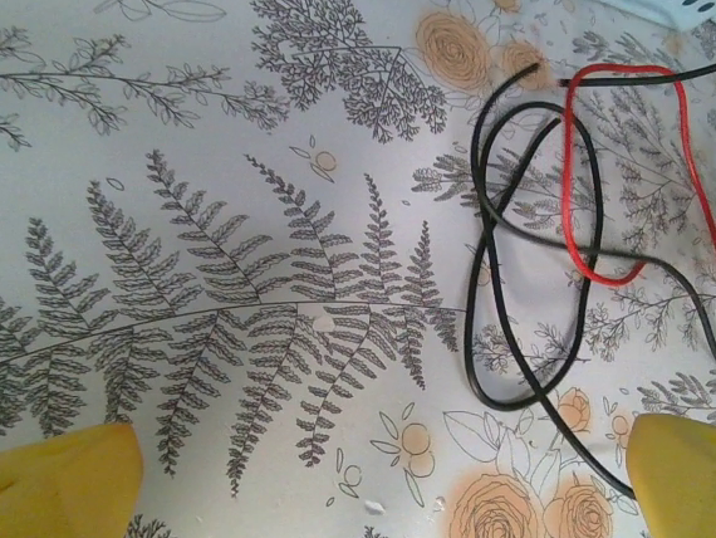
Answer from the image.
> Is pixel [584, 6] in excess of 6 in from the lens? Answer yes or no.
yes
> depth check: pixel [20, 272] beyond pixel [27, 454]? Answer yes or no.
yes
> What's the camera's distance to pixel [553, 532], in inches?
6.8 in
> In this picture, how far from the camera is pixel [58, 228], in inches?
5.3 in
